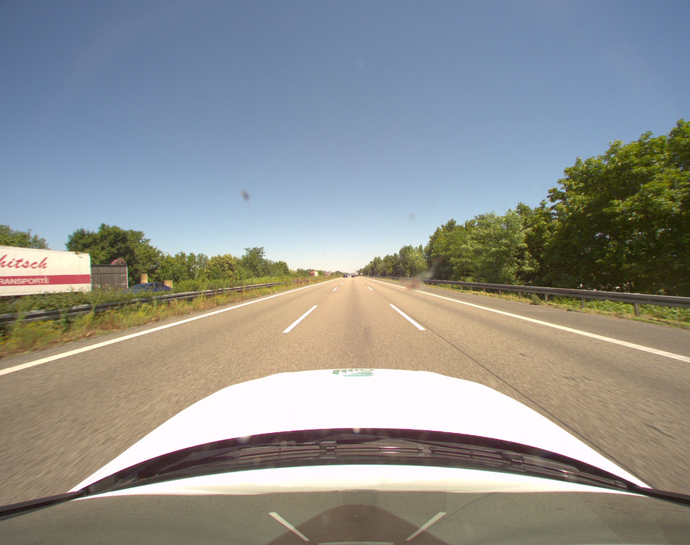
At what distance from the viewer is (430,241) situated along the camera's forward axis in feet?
160

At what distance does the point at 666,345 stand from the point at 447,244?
30.2 m

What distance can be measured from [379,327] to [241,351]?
3.78 meters

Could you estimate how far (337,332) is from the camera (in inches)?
273

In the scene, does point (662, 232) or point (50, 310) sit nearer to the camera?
point (50, 310)

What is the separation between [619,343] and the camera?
5473mm

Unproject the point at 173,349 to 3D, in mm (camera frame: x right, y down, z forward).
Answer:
(-3787, 1665, 5543)

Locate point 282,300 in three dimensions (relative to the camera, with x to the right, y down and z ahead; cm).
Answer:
(-424, 181, 1614)

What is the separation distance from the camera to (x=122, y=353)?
5.24 metres

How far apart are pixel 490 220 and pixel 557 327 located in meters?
17.4

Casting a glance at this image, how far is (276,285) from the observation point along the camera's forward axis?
92.3ft

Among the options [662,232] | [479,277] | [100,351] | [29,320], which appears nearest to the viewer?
[100,351]

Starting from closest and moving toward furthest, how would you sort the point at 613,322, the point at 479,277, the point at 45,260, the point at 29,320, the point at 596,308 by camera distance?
the point at 29,320, the point at 613,322, the point at 596,308, the point at 45,260, the point at 479,277

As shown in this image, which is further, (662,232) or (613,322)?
(662,232)

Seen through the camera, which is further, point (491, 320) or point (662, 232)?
point (662, 232)

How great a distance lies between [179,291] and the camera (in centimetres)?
1284

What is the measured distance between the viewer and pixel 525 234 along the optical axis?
62.4 ft

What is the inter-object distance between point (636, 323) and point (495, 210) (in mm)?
17824

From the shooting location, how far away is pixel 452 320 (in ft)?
27.7

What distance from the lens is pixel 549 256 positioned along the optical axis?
704 inches

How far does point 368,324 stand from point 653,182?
15.5 m

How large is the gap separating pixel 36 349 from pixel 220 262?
62.6 meters

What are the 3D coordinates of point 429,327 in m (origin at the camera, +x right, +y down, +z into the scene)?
(2.28, 1.59, 7.37)
